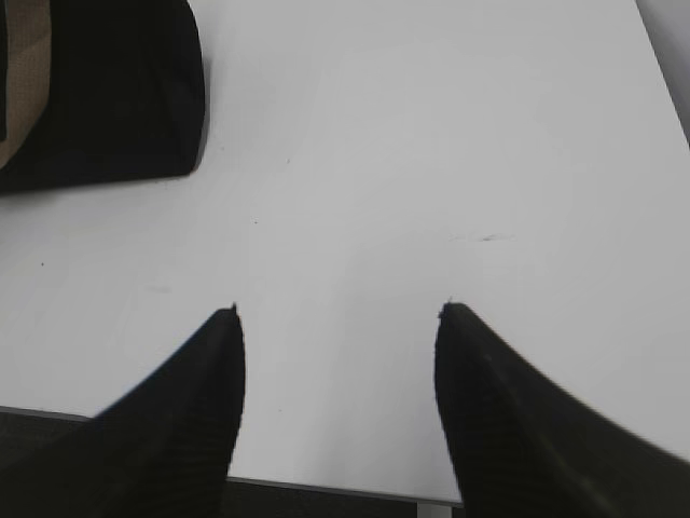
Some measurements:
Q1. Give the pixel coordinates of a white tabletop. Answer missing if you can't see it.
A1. x=431, y=162

